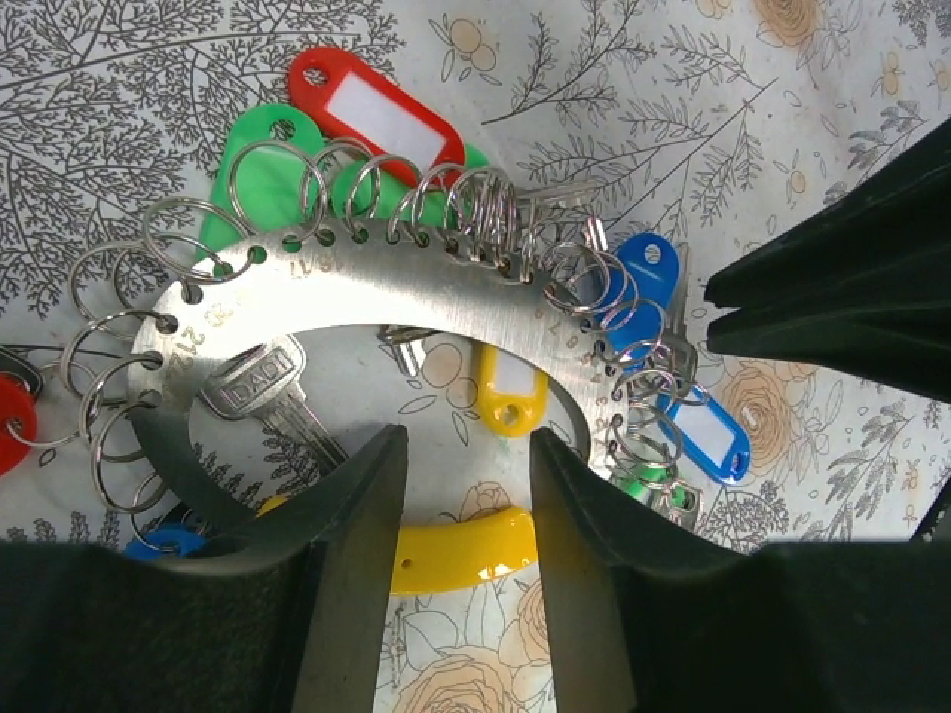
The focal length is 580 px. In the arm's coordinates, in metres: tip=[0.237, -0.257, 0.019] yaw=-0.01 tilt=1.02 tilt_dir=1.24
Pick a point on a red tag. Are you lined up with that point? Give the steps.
Red tag: pixel (361, 104)
Going straight down, the gripper lands at: (448, 434)
Offset right in the image ≈ -0.028 m
Offset up in the image ≈ 0.085 m
Image right, in the arm's axes = (cos(yaw), sin(yaw)) = (cos(-0.01), sin(-0.01)) = (1.000, -0.010)
Image up, in the arm's axes = (-sin(yaw), cos(yaw)) = (0.010, 1.000)
Move = offset right × image right + offset up × image up = -0.028 × (1.000, -0.010) + 0.085 × (0.010, 1.000) = (-0.027, 0.085) m
Target = tip + move = (0.237, -0.257) + (-0.027, 0.085) = (0.210, -0.172) m
Distance to move = √((-0.027)² + 0.085²) = 0.089 m
Lined up (within 0.02 m)? 0.089 ≥ 0.02, so no
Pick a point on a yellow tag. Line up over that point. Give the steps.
Yellow tag: pixel (513, 389)
Going straight down, the gripper lands at: (448, 434)
Offset right in the image ≈ 0.017 m
Offset up in the image ≈ 0.012 m
Image right, in the arm's axes = (cos(yaw), sin(yaw)) = (cos(-0.01), sin(-0.01)) = (1.000, -0.010)
Image up, in the arm's axes = (-sin(yaw), cos(yaw)) = (0.010, 1.000)
Move = offset right × image right + offset up × image up = 0.017 × (1.000, -0.010) + 0.012 × (0.010, 1.000) = (0.017, 0.012) m
Target = tip + move = (0.237, -0.257) + (0.017, 0.012) = (0.254, -0.245) m
Distance to move = √(0.017² + 0.012²) = 0.021 m
Lined up before moving (within 0.02 m)? 0.021 ≥ 0.02, so no
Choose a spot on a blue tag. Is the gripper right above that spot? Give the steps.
Blue tag: pixel (170, 535)
Going straight down, the gripper lands at: (448, 434)
Offset right in the image ≈ -0.067 m
Offset up in the image ≈ -0.020 m
Image right, in the arm's axes = (cos(yaw), sin(yaw)) = (cos(-0.01), sin(-0.01)) = (1.000, -0.010)
Image up, in the arm's axes = (-sin(yaw), cos(yaw)) = (0.010, 1.000)
Move = offset right × image right + offset up × image up = -0.067 × (1.000, -0.010) + (-0.020) × (0.010, 1.000) = (-0.067, -0.019) m
Target = tip + move = (0.237, -0.257) + (-0.067, -0.019) = (0.170, -0.276) m
Distance to move = √((-0.067)² + (-0.019)²) = 0.070 m
Lined up (within 0.02 m)? 0.070 ≥ 0.02, so no
